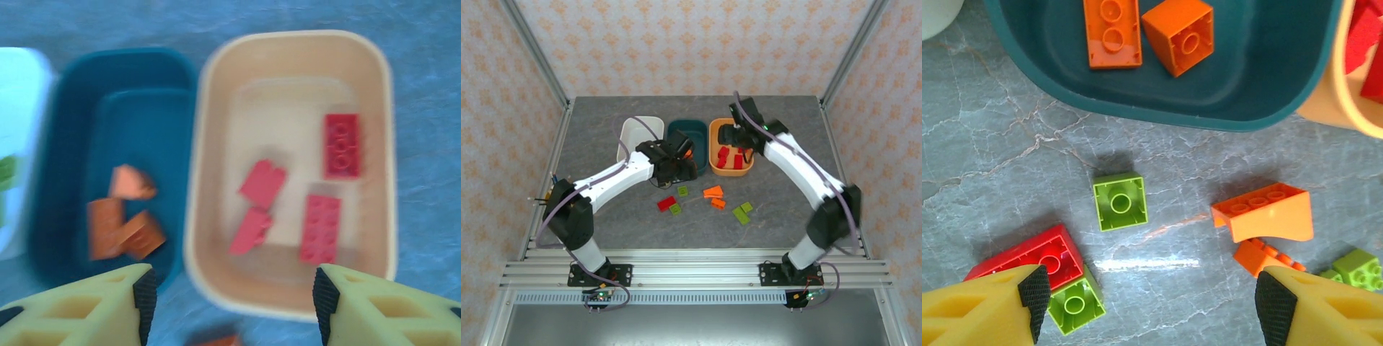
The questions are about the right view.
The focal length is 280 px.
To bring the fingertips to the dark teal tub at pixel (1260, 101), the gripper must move 65 mm right, 37 mm up and 104 mm forward.
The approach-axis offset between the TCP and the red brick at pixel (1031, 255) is 66 mm.
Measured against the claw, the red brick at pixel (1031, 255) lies left.
